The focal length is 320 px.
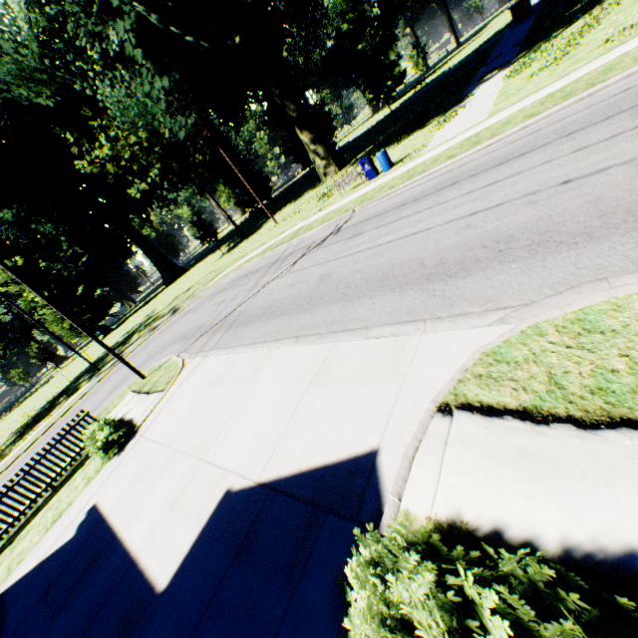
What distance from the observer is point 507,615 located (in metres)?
2.07

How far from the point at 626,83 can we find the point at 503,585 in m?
12.1

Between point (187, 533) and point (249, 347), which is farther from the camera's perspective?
point (249, 347)

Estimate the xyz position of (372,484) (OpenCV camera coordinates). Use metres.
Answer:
(0.67, 2.09, 4.02)

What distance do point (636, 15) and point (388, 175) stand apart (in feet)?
33.8

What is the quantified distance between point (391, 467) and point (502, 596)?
6.14 feet

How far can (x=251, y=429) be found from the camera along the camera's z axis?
6574mm

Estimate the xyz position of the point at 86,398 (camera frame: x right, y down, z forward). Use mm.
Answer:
(-15346, 5225, 21031)

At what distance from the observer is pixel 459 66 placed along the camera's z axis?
38.6 metres

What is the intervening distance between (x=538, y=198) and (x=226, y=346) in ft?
32.6

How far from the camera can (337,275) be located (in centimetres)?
1029

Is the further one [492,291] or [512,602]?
[492,291]

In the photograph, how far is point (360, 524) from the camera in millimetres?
3748

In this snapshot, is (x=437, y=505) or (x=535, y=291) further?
(x=535, y=291)

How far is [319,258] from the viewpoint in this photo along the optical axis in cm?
1295

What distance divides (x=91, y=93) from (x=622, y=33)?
103 ft

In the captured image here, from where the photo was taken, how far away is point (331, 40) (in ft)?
198

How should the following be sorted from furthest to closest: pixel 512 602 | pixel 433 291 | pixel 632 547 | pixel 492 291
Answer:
pixel 433 291, pixel 492 291, pixel 632 547, pixel 512 602

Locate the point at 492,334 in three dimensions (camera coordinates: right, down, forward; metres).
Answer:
(2.55, 0.23, 4.68)

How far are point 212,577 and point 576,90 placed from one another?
15002 millimetres

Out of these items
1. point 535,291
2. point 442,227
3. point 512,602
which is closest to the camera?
point 512,602

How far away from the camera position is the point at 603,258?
14.9 feet

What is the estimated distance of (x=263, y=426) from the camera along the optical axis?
21.0 feet
